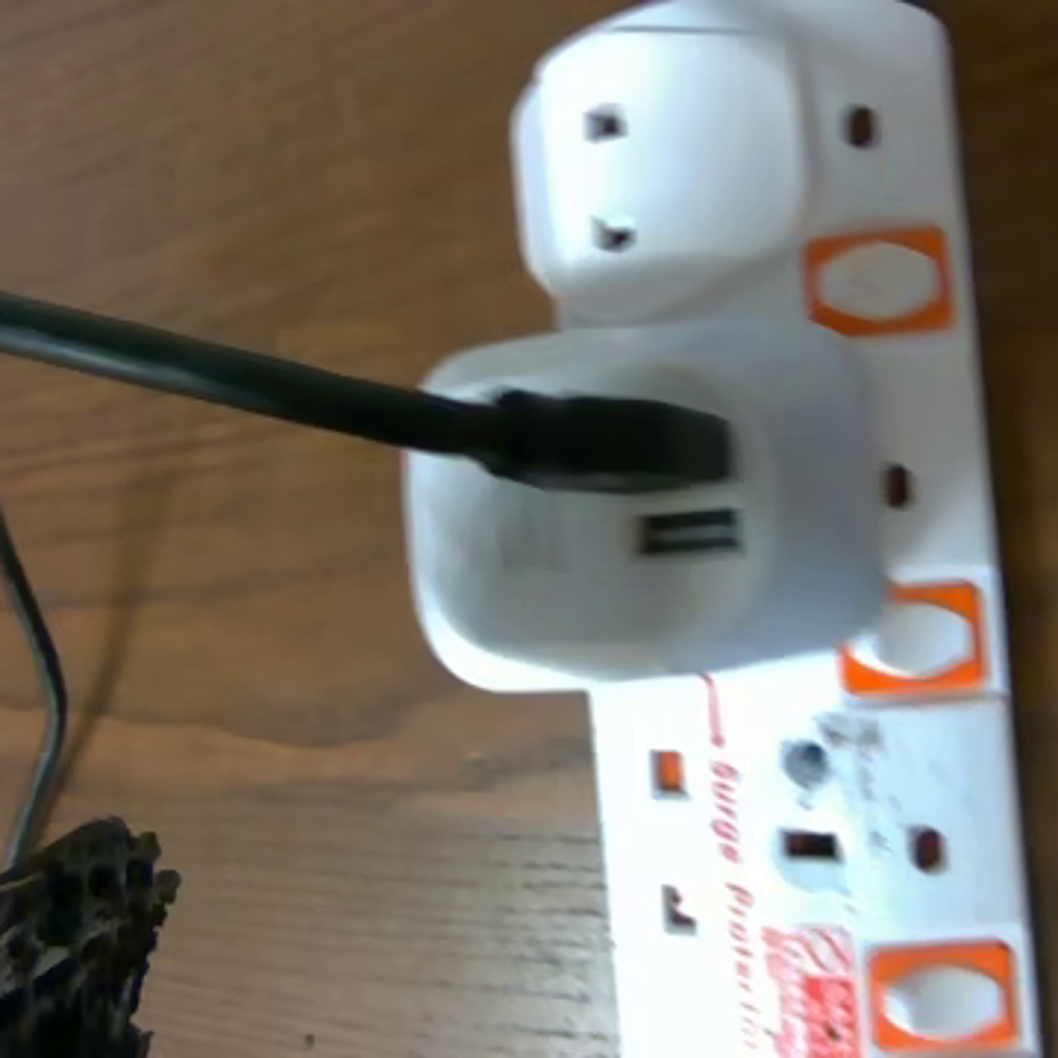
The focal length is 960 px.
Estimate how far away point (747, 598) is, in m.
0.12
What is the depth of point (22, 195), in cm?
25.0
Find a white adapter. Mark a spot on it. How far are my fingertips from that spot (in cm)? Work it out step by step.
Where the fingertips would meet: pixel (585, 874), depth ≈ 9.5 cm
White adapter: pixel (586, 589), depth ≈ 12.4 cm
Forward = object depth - fingertip depth = 12.4 - 9.5 = 2.9 cm
Right of the fingertips ≈ 0.0 cm
Down from the fingertips ≈ -2.6 cm
Straight-line distance = sqrt(forward^2 + right^2 + down^2) = sqrt(2.9^2 + 0.0^2 + (-2.6)^2) = 3.9 cm
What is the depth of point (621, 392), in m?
0.12
